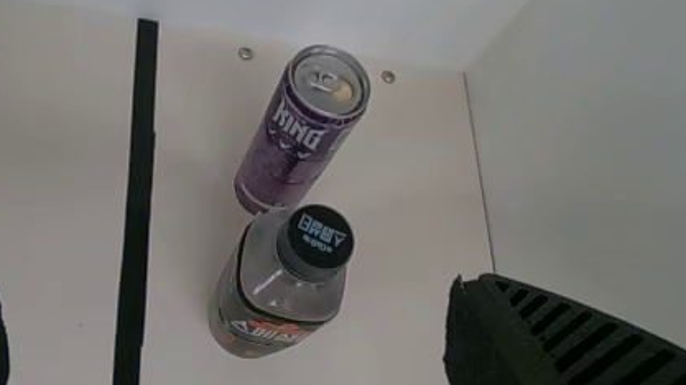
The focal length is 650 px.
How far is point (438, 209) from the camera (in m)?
0.580
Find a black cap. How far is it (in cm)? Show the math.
Position in the image: (316, 242)
Opposite edges: (289, 269), (341, 217)
Apparent size = sqrt((341 - 289)**2 + (269 - 217)**2) = 74 px
True size ~ 4.1 cm
Depth = focal length * true size / apparent size = 650 * 4.1 / 74 = 36.0 cm
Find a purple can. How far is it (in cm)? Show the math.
Position in the image: (321, 97)
Opposite edges: (265, 116), (334, 151)
Apparent size = sqrt((334 - 265)**2 + (151 - 116)**2) = 77 px
True size ~ 5.1 cm
Depth = focal length * true size / apparent size = 650 * 5.1 / 77 = 43.1 cm
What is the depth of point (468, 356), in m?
0.100
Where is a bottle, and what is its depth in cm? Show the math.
Position in the image: (280, 288)
Opposite edges: (229, 261), (339, 302)
Apparent size = sqrt((339 - 229)**2 + (302 - 261)**2) = 117 px
True size ~ 7.0 cm
Depth = focal length * true size / apparent size = 650 * 7.0 / 117 = 38.9 cm
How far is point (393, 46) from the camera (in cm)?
61.4
